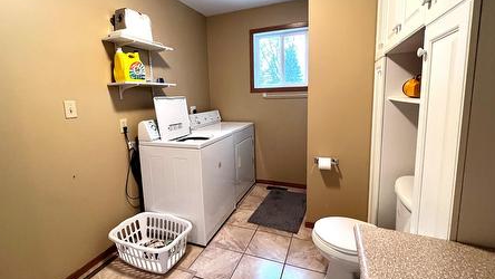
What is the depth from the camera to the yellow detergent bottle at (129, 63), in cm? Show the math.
Edge pixels: (120, 48), (120, 82)
Physical size parallel to the image plane ≈ 27.3 cm
Size in pixels = 82 − 48 = 34 px
Focal length ≈ 220 px
Distance = focal length × physical size ÷ size in pixels = 220 × 27.3 ÷ 34 = 176.6 cm
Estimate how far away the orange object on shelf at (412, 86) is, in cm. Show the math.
Edge pixels: (417, 74), (417, 98)
Physical size parallel to the image plane ≈ 13.7 cm
Size in pixels = 98 − 74 = 24 px
Distance = focal length × physical size ÷ size in pixels = 220 × 13.7 ÷ 24 = 125.6 cm
